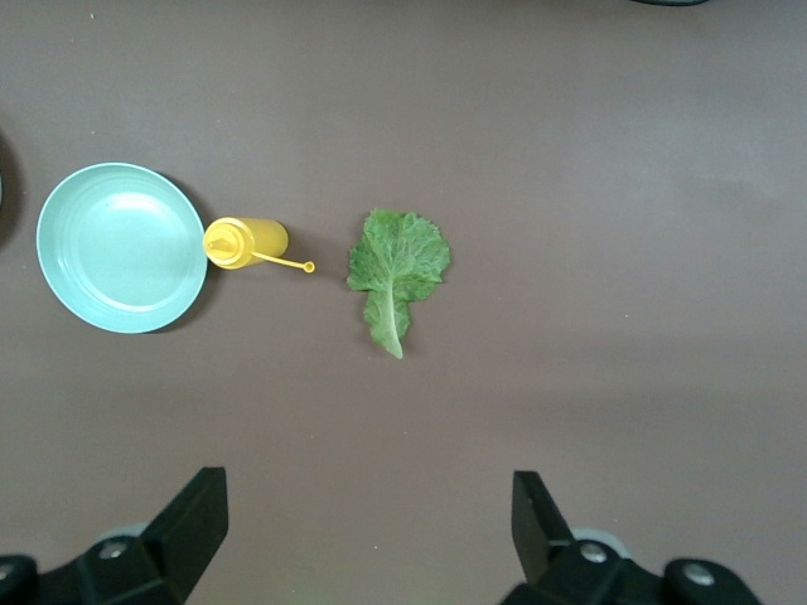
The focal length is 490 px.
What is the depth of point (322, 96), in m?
0.560
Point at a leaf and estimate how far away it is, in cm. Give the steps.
Position in the image: (401, 255)
Edge pixels: (367, 320), (421, 217)
Size in pixels = √((421 − 367)² + (320 − 217)²) = 116 px
Physical size ≈ 13.7 cm
Distance = focal length × physical size ÷ size in pixels = 490 × 13.7 ÷ 116 = 57.9 cm
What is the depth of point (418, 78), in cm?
55.7
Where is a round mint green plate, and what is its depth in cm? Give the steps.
Position in the image: (119, 232)
Edge pixels: (113, 162), (129, 333)
Size in pixels = √((129 − 113)² + (333 − 162)²) = 172 px
Physical size ≈ 19.9 cm
Distance = focal length × physical size ÷ size in pixels = 490 × 19.9 ÷ 172 = 56.7 cm
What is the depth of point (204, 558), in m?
0.134
